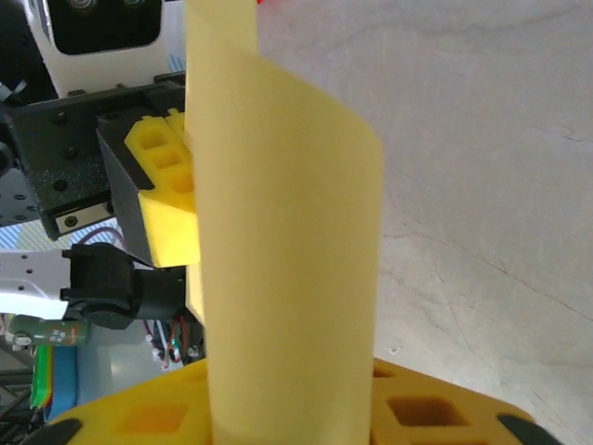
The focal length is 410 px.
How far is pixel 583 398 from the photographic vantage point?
7.97 inches

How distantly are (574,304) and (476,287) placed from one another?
0.167 ft

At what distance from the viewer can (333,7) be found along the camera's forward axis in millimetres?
397

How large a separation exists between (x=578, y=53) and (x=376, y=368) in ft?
0.780

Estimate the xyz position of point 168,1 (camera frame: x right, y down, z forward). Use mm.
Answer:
(-53, -91, 164)

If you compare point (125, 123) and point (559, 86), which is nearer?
point (125, 123)

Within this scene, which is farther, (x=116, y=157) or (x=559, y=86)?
(x=559, y=86)

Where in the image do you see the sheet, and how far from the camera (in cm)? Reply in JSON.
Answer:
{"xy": [284, 243], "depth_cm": 5.1}

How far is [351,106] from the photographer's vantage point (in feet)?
1.168

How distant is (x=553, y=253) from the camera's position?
22.2 cm

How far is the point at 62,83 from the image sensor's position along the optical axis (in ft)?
0.527

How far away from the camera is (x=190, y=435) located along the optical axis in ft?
0.196

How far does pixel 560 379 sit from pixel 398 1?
294 millimetres

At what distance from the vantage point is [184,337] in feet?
1.591

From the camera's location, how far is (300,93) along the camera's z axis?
0.162ft

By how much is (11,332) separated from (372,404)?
885 mm

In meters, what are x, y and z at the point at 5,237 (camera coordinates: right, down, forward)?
(-0.494, 0.025, 0.661)
